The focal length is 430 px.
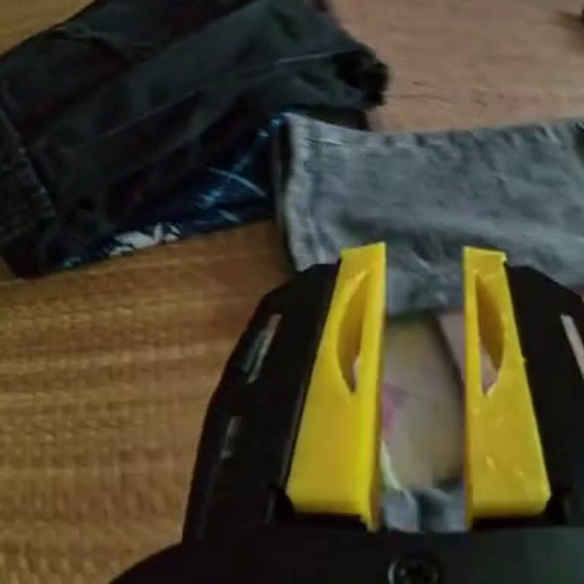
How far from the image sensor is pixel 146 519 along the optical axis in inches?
9.89

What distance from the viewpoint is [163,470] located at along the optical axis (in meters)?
0.267

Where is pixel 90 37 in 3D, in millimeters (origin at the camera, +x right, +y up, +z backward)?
(-230, 249, -390)

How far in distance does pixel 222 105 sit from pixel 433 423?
29.5 cm

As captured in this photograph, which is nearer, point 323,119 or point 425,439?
point 425,439

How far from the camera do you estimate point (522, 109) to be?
0.475 m

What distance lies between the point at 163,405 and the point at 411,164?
312mm

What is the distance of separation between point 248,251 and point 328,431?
28.5 centimetres

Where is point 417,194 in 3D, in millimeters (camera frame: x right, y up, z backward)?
(117, 92, -386)

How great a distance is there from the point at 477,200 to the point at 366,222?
0.402 ft

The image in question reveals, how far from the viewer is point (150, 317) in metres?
0.324

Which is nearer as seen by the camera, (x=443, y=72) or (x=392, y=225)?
(x=392, y=225)

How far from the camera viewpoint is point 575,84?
1.723 ft

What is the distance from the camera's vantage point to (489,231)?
363mm

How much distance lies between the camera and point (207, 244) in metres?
0.356

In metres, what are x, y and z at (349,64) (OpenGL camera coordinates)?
(0.050, 0.239, -0.413)

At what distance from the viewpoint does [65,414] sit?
28.7 cm

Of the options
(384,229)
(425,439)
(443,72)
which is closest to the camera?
(425,439)

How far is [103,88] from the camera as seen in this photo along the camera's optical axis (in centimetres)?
30.4

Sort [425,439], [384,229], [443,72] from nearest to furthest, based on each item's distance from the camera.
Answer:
[425,439] < [384,229] < [443,72]

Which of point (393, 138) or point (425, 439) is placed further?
point (393, 138)

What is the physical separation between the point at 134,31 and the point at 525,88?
51.9cm

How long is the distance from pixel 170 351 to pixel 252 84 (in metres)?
0.223
